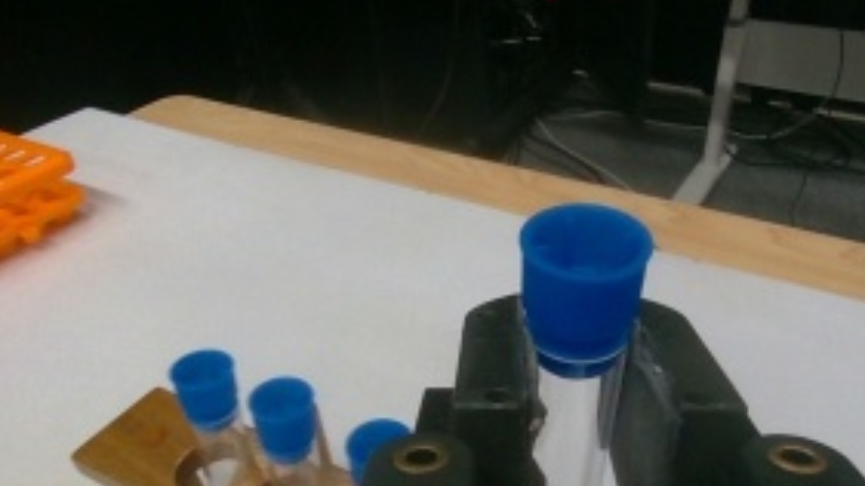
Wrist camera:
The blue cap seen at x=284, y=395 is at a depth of 17.2 cm.
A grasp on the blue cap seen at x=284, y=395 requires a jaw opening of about 1.4 cm.
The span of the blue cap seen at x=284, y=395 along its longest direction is 2.1 cm.
